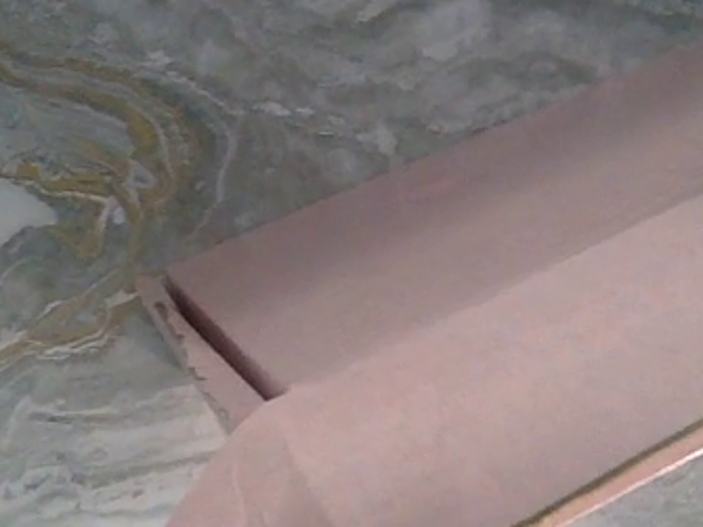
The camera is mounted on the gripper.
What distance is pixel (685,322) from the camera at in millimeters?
92 millimeters
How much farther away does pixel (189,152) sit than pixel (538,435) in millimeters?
140 millimeters
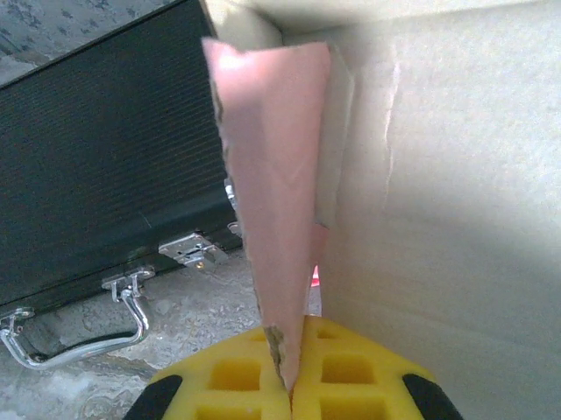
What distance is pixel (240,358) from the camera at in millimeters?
71 millimeters
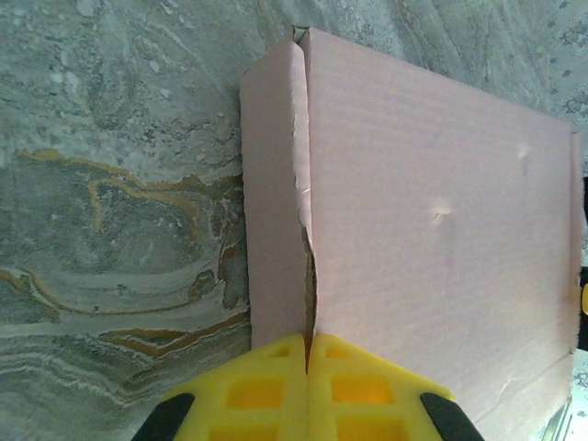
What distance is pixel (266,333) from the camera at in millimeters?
103 millimeters
